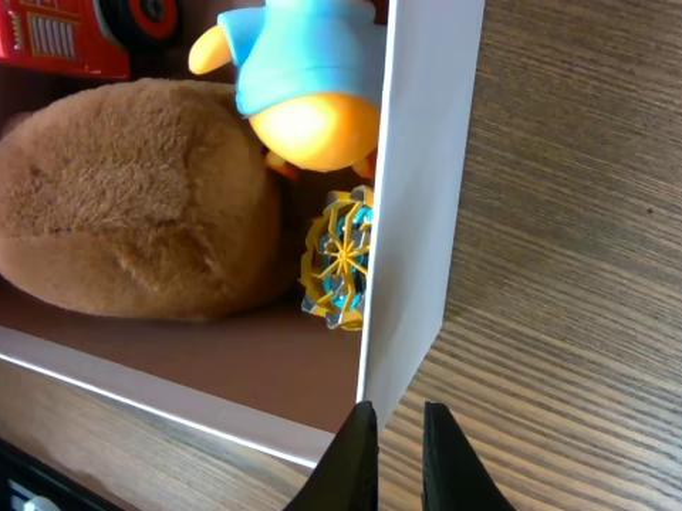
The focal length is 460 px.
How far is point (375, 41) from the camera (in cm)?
14.4
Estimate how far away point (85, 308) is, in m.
0.148
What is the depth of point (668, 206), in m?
0.156
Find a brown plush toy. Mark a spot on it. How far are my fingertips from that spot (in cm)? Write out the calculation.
Where the fingertips would meet: at (402, 423), depth ~ 9.5 cm
Brown plush toy: at (125, 207), depth ~ 13.5 cm
Forward = object depth - fingertip depth = 13.5 - 9.5 = 4.0 cm
Right of the fingertips ~ -8.2 cm
Down from the fingertips ~ -4.8 cm
Straight-line distance = sqrt(forward**2 + right**2 + down**2) = sqrt(4.0**2 + (-8.2)**2 + (-4.8)**2) = 10.3 cm
